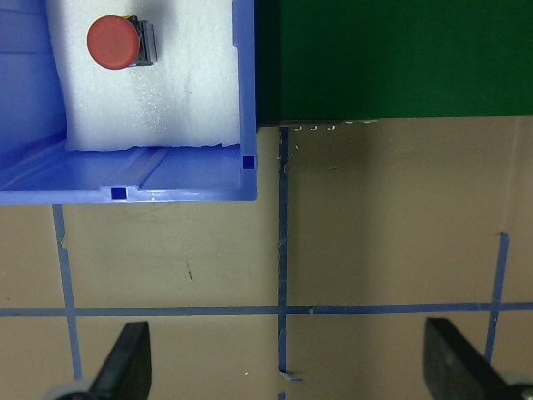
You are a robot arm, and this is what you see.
- Where is the red button at (113, 42) relative to my fingertips, in my own frame, in millimeters? Return JSON. Count right and up and forward as positive.
- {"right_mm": -112, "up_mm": 130, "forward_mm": 180}
